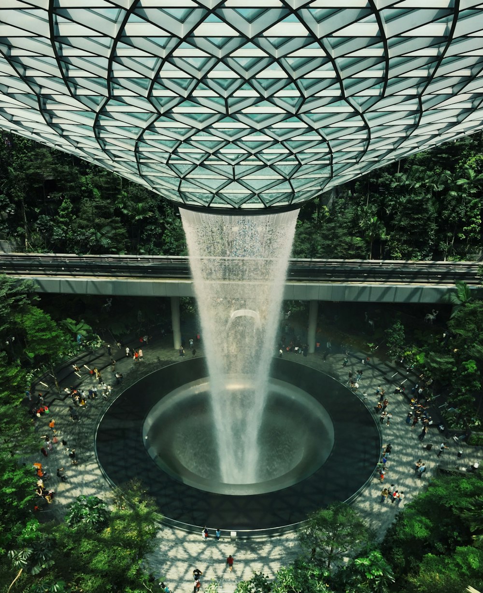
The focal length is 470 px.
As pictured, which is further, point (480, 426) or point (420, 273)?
point (420, 273)

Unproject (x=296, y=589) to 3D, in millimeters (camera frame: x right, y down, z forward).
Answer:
(2317, 12409, 19953)

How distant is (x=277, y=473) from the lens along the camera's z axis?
3434 cm

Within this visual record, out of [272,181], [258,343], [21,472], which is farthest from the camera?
[258,343]

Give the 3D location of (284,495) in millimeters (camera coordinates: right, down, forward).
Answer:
(2799, 13063, 30922)

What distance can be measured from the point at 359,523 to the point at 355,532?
67 cm

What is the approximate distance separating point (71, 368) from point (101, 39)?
1377 inches

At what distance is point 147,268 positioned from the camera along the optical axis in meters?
47.1

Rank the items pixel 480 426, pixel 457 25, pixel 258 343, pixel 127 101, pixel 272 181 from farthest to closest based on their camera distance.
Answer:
pixel 258 343 → pixel 480 426 → pixel 272 181 → pixel 127 101 → pixel 457 25

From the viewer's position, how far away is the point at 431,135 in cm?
3034

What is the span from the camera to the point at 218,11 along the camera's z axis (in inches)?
613

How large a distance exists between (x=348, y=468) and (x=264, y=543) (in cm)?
828

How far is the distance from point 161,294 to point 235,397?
1270 centimetres

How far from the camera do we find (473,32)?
17172mm

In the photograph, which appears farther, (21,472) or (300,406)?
(300,406)

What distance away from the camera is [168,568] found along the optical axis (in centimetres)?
2784

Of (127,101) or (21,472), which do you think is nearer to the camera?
(127,101)

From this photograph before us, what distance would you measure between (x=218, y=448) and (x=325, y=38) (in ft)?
95.9

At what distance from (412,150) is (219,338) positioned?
2393 cm

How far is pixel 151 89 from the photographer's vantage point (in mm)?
20469

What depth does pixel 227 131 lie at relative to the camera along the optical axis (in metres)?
24.8

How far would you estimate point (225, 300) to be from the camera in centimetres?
4638

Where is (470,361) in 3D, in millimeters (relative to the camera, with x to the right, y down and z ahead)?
(18178, 5144, 37531)
